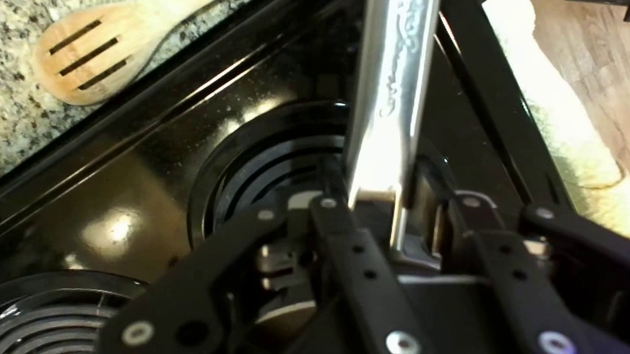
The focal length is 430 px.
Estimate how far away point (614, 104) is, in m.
1.253
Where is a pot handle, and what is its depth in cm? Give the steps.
Location: (400, 48)
Edges: (356, 81), (426, 91)
Apparent span = sqrt((426 - 356)^2 + (91 - 81)^2) = 71 px
True span: about 2.4 cm
Distance from the camera = focal length * true span / apparent span = 430 * 2.4 / 71 = 14.5 cm
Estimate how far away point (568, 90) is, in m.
0.332
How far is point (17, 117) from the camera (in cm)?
31.7
